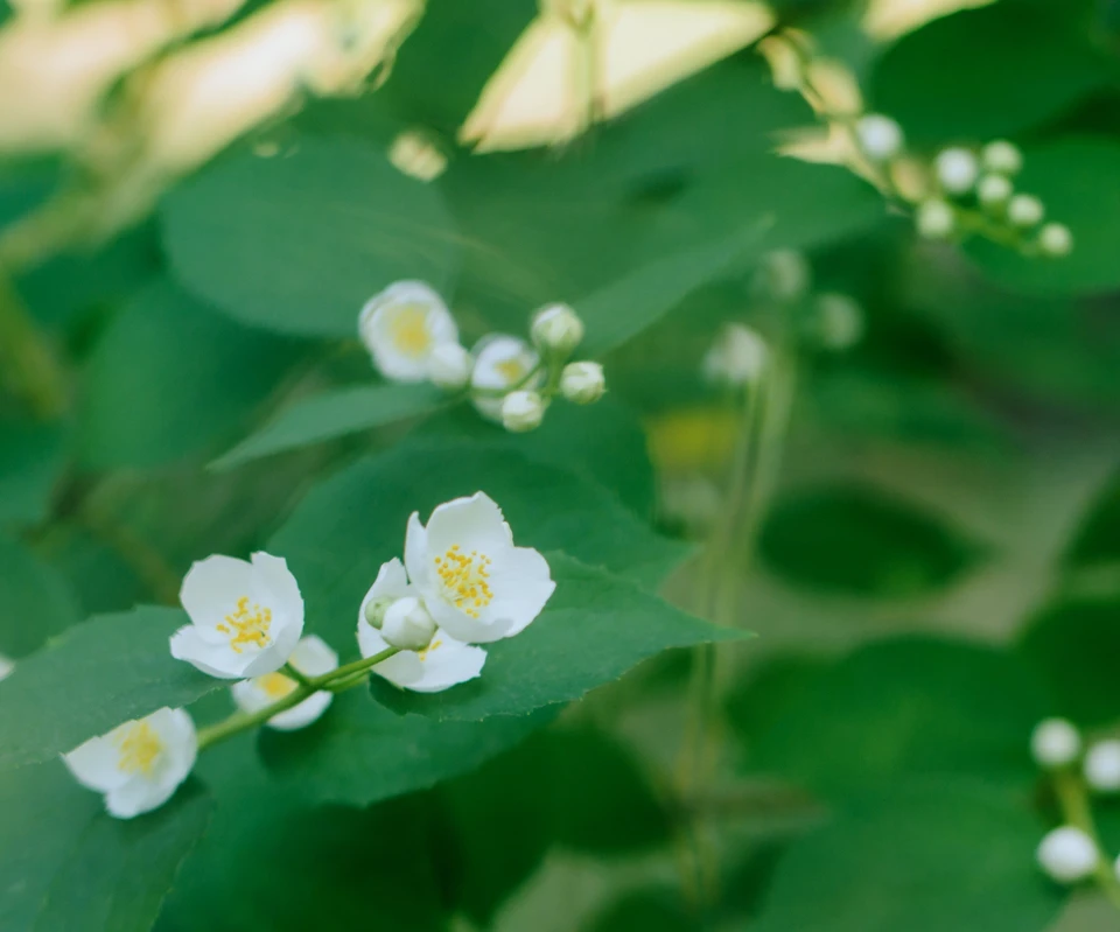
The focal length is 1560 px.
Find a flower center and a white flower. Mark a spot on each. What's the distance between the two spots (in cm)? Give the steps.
Flower center: at (466, 579), depth ~ 29.7 cm
White flower: at (475, 570), depth ~ 29.8 cm
Offset across the image ~ 0.2 cm
Depth offset = 29.8 - 29.7 = 0.1 cm
Distance = sqrt(offset across the image**2 + depth offset**2) = sqrt(0.2**2 + 0.1**2) = 0.2 cm
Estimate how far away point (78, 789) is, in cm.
32.3
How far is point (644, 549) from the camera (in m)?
0.326
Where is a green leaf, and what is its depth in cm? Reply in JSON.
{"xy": [564, 647], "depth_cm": 29.1}
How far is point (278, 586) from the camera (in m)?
0.286
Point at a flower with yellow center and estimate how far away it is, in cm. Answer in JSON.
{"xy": [137, 762], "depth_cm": 31.4}
